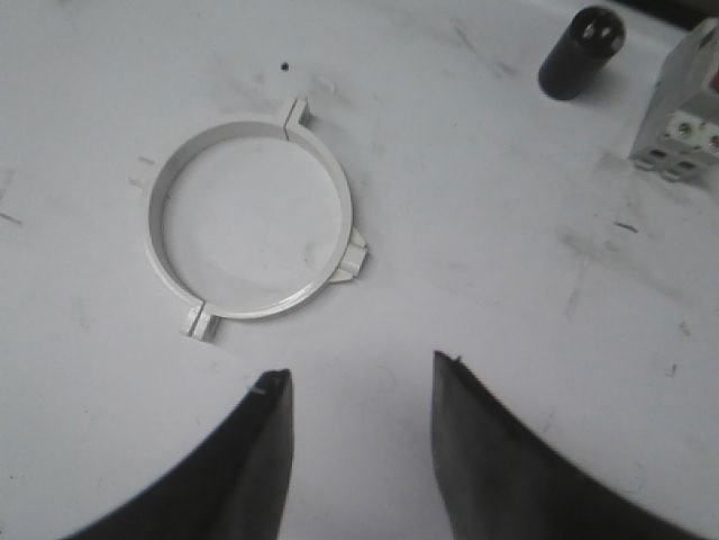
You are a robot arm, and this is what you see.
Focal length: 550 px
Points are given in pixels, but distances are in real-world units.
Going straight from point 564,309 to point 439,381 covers 246 millimetres.
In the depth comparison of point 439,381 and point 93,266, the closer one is point 439,381.
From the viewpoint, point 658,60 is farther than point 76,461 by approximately 47 millimetres.
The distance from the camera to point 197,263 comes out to 328 millimetres.
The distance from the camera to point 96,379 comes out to 316 millimetres.
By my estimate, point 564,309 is 329 millimetres from the camera.
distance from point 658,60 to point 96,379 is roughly 394 millimetres
